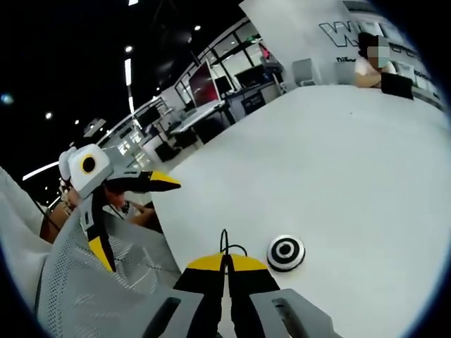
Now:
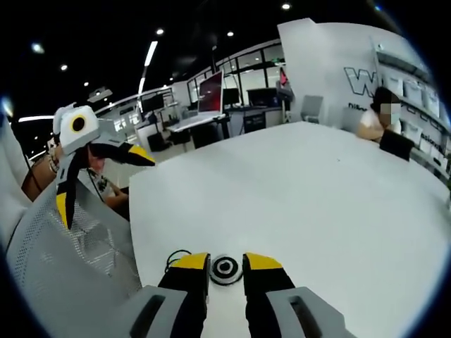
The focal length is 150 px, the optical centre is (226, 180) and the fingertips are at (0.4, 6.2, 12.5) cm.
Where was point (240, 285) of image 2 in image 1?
[303, 267]
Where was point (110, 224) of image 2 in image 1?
[144, 243]
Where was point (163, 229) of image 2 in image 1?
[200, 229]
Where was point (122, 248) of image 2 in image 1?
[163, 262]
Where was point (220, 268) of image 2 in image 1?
[281, 252]
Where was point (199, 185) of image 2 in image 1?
[223, 175]
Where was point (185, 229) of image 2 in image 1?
[225, 223]
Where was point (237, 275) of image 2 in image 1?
[300, 257]
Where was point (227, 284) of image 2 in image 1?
[290, 268]
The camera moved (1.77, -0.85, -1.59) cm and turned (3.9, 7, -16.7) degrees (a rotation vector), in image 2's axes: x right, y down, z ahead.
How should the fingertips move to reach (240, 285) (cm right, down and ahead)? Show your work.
In image 1: (303, 267)
Lens distortion: too large to triangulate
Estimated depth ≈ 15.3 cm
Right of the camera ≈ 1.7 cm
Down from the camera ≈ 13.1 cm
From the fingertips = (right, down, depth) - fingertips = (1.7, 13.1, 15.3) - (0.4, 6.2, 12.5) = (1.3, 6.9, 2.8) cm
Is that point where the fingertips would close? no
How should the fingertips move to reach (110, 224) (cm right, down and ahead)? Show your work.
In image 1: (144, 243)
Lens distortion: too large to triangulate
Estimated depth ≈ 23.0 cm
Right of the camera ≈ -24.0 cm
Down from the camera ≈ 9.3 cm
From the fingertips = (right, down, depth) - fingertips = (-24.0, 9.3, 23.0) - (0.4, 6.2, 12.5) = (-24.4, 3.1, 10.5) cm
Is that point where the fingertips would close? no
